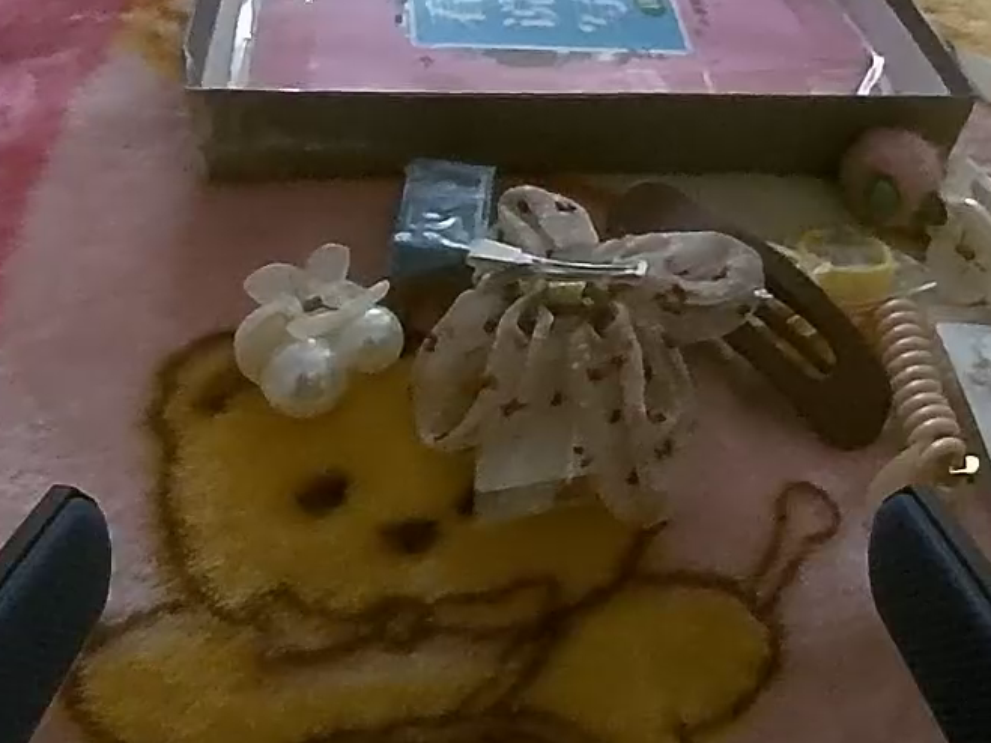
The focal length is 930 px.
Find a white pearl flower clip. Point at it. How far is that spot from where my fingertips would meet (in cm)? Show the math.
Where the fingertips would meet: at (483, 489), depth ≈ 13.1 cm
White pearl flower clip: at (319, 334), depth ≈ 24.7 cm
Ahead = object depth − fingertip depth = 24.7 − 13.1 = 11.6 cm
Right of the fingertips ≈ -4.4 cm
Down from the fingertips ≈ -1.1 cm
Total distance = √(ahead² + right² + down²) = √(11.6² + (-4.4)² + (-1.1)²) = 12.5 cm
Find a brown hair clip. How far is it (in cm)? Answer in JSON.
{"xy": [815, 342], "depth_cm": 26.6}
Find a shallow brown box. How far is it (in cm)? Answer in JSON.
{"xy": [575, 154], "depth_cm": 32.8}
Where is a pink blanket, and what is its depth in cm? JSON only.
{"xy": [6, 251], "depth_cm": 29.0}
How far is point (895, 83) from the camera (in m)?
0.382
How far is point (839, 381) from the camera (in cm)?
26.0
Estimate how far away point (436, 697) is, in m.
0.207
